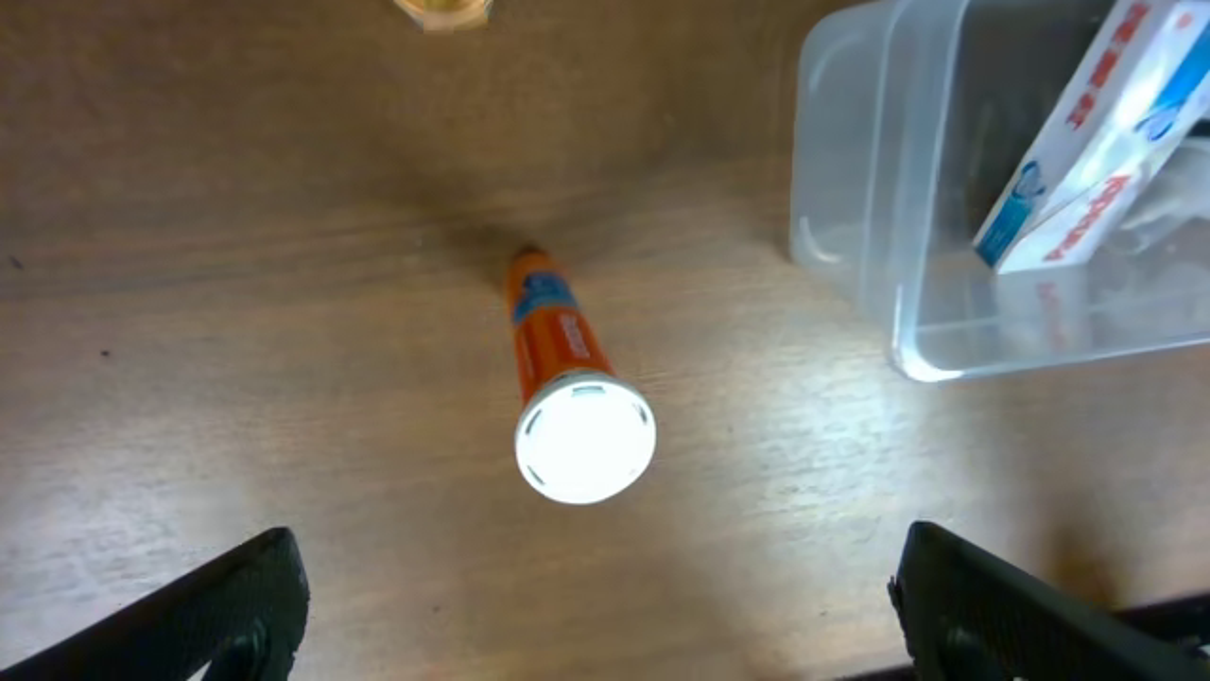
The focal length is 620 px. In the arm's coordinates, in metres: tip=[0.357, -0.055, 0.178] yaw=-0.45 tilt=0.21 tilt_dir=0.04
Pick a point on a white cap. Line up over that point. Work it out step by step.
White cap: at (587, 428)
Going straight down, the gripper lands at: (561, 411)
Gap right in the picture ≈ 0.006 m
Gap up in the picture ≈ -0.005 m
Picture right, in the arm's axes = (cos(yaw), sin(yaw)) = (cos(-0.45), sin(-0.45)) = (0.900, -0.435)
Picture up, in the arm's axes = (-sin(yaw), cos(yaw)) = (0.435, 0.900)
Move = gap right × picture right + gap up × picture up = 0.006 × (0.900, -0.435) + (-0.005) × (0.435, 0.900) = (0.003, -0.007) m
Target = tip + move = (0.357, -0.055) + (0.003, -0.007) = (0.360, -0.062) m
Distance to move = √(0.003² + (-0.007)²) = 0.008 m
Already lined up (within 0.02 m)? 0.008 < 0.02, so yes
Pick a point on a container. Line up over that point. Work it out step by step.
Container: at (934, 76)
Going straight down, the gripper lands at: (561, 411)
Gap right in the picture ≈ 0.116 m
Gap up in the picture ≈ 0.076 m
Picture right, in the arm's axes = (cos(yaw), sin(yaw)) = (cos(-0.45), sin(-0.45)) = (0.900, -0.435)
Picture up, in the arm's axes = (-sin(yaw), cos(yaw)) = (0.435, 0.900)
Move = gap right × picture right + gap up × picture up = 0.116 × (0.900, -0.435) + 0.076 × (0.435, 0.900) = (0.137, 0.018) m
Target = tip + move = (0.357, -0.055) + (0.137, 0.018) = (0.494, -0.037) m
Distance to move = √(0.137² + 0.018²) = 0.138 m
Already lined up (within 0.02 m)? 0.138 ≥ 0.02, so no
